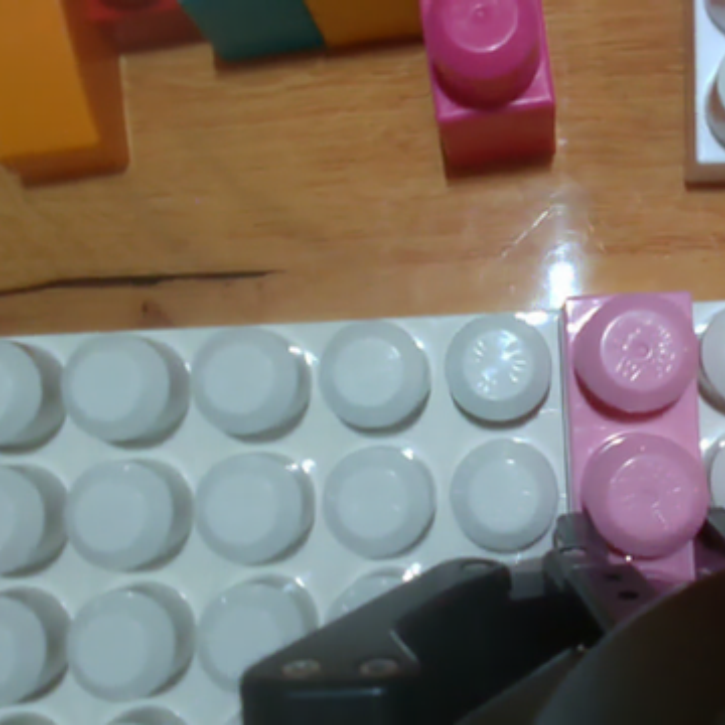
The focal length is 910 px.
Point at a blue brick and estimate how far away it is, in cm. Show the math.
Location: (232, 31)
Endpoints: (200, 30), (317, 30)
Apparent size = 317 - 200 = 117 px
Actual size ~ 3.2 cm
Distance = focal length * actual size / apparent size = 910 * 3.2 / 117 = 24.9 cm
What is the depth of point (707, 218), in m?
0.263
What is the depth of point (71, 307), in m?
0.267
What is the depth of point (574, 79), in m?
0.269
